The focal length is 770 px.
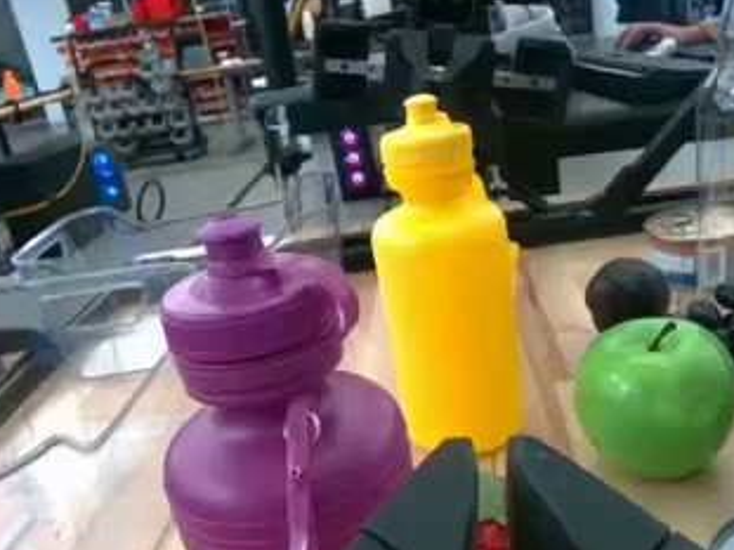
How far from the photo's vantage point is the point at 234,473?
197 millimetres

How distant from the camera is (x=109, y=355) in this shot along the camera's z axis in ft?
2.129

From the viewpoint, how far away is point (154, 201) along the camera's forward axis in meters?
4.963

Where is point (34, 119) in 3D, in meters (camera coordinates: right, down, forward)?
(-2.129, -0.993, 5.144)

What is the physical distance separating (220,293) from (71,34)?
5.329 m

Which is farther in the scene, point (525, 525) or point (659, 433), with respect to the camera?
point (659, 433)

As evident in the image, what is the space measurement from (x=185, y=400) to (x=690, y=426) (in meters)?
0.359

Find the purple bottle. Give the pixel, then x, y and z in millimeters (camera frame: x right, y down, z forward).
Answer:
(279, 454), at (-22, 46, 196)

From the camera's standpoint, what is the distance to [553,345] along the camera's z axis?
544 millimetres

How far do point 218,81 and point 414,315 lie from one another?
499.1cm

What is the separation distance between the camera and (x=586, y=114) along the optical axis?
104.5cm

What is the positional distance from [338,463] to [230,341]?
43mm

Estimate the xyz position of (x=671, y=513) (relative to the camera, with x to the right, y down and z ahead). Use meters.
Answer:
(0.146, 0.114, 0.348)

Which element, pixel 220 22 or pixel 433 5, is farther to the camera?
pixel 220 22

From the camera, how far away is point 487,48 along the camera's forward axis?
544 millimetres

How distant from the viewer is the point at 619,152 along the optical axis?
1053 millimetres

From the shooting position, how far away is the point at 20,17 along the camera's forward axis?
5014 mm

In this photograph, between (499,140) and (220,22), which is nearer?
(499,140)
